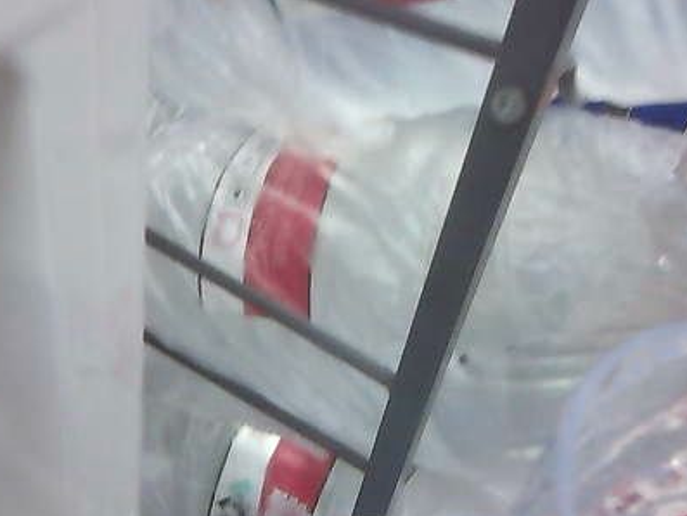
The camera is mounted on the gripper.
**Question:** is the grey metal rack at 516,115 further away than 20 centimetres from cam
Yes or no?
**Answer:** Yes

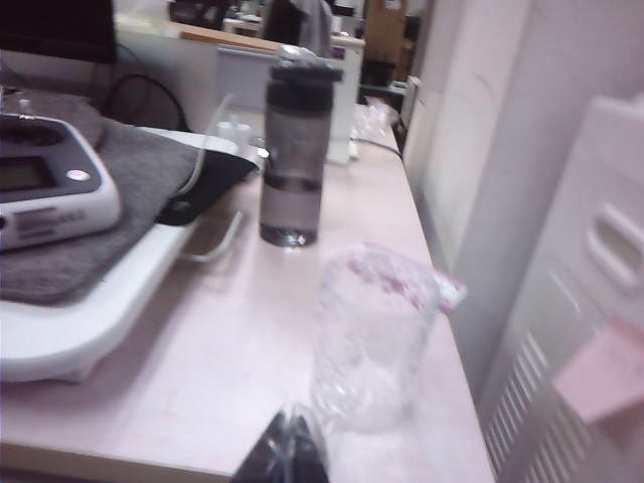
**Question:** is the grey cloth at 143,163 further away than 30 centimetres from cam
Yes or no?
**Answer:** Yes

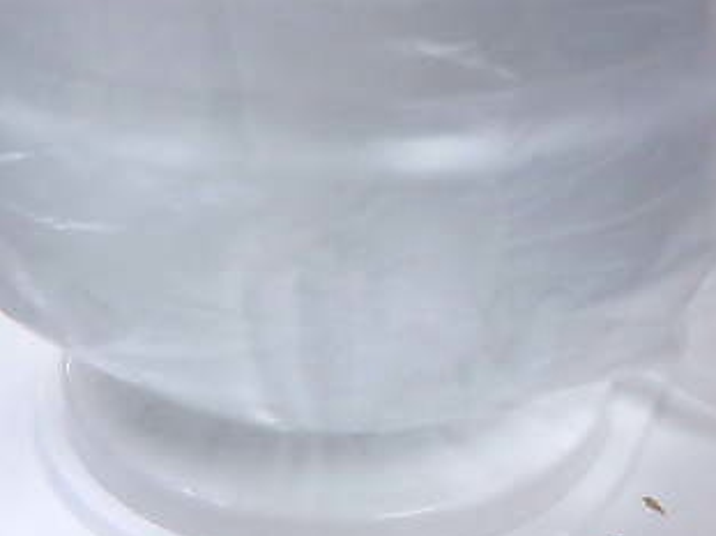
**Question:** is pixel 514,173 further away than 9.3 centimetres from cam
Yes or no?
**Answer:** Yes

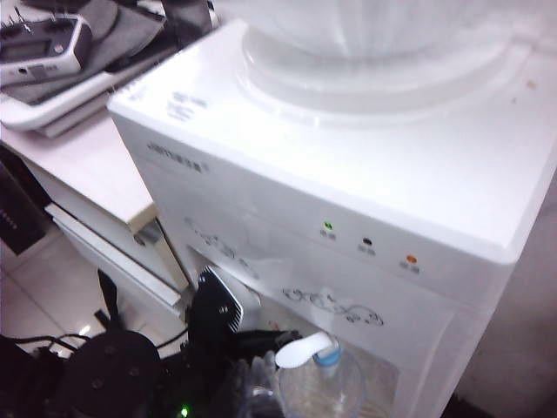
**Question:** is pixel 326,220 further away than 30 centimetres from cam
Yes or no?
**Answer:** No

